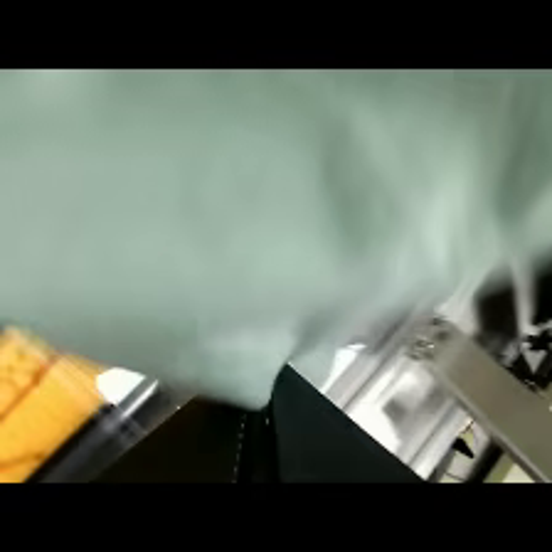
Of the surface at (548, 378) and the surface at (62, 407), the camera is farther from the surface at (548, 378).
Comparing the surface at (87, 390) with the surface at (452, 324), the object at greater depth is the surface at (452, 324).
Checking the surface at (114, 393) against the surface at (491, 380), the farther from the camera turns out to be the surface at (491, 380).
